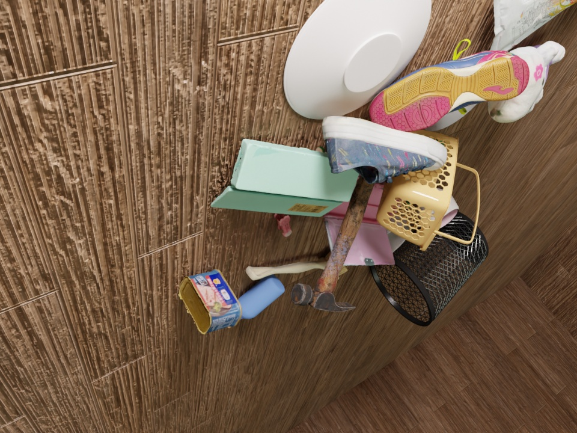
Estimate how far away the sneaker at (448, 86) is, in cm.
82.6
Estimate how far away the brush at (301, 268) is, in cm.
108.7
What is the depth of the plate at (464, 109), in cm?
94.1
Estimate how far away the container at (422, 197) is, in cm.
94.6
